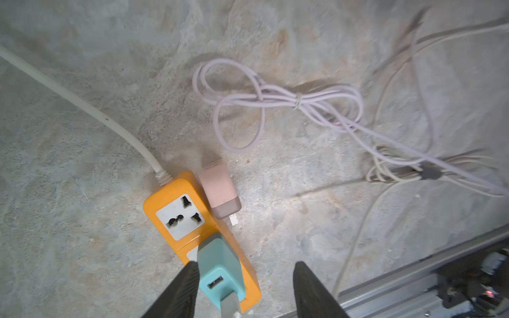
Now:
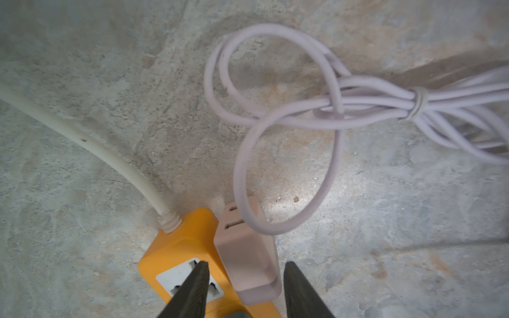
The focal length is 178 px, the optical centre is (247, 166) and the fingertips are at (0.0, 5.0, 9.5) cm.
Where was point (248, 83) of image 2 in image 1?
[215, 88]
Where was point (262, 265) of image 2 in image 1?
[229, 186]
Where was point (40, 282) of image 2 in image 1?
[29, 258]
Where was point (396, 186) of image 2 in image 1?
[302, 149]
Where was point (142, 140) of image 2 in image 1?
[145, 123]
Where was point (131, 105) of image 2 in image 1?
[138, 100]
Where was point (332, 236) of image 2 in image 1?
[272, 185]
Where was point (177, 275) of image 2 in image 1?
[172, 209]
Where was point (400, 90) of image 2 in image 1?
[289, 92]
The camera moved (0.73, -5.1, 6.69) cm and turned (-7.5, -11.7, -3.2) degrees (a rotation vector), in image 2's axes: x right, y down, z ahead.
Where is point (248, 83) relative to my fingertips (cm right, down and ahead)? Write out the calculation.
Same point in image 1: (215, 88)
Lens distortion: small, but non-square pixels can throw off triangulation
Depth ≈ 10.0 cm
Right of the camera ≈ 0.1 cm
Down from the camera ≈ -4.4 cm
Offset = (right, down, depth) - fingertips = (0.1, -4.4, 10.0) - (0.0, 5.0, 9.5) = (0.1, -9.4, 0.5) cm
Between the fingers? no
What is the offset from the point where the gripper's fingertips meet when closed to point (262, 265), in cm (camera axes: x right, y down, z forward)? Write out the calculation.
Same point in image 1: (229, 186)
Lens distortion: small
Without the rotation = (229, 186) rotated by (7.5, 11.7, 3.2) degrees = (265, 163)
Parallax in y = 163 - 265 = -102 px
Pixels from centre = 163 - 166 = -3 px
Depth = (focal length × move down - pixels from centre × move ahead) / parallax = (178 × (-5.1) - (-3) × 6.69) / (-102) = (-907.8 - (-20.07)) / (-102) = -887.73 / (-102) = 8.7 cm
Right of the camera ≈ 0.7 cm
Down from the camera ≈ 4.5 cm
Offset = (right, down, depth) - fingertips = (0.7, 4.5, 8.7) - (0.0, 5.0, 9.5) = (0.7, -0.5, -0.8) cm
Between the fingers? yes
